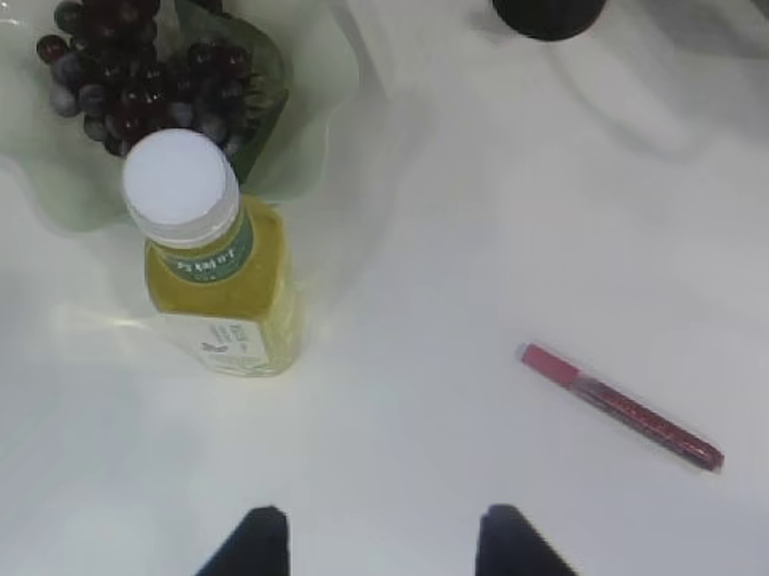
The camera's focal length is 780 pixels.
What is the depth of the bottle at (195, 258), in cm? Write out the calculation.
Actual span ≈ 6.4 cm
Endpoints: (146, 271), (285, 235)
Apparent span = √((285 - 146)² + (271 - 235)²) = 144 px
Depth = focal length × actual span / apparent span = 780 × 6.4 / 144 = 34.7 cm
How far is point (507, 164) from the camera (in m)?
0.512
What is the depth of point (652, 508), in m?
0.460
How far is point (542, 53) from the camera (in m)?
0.533
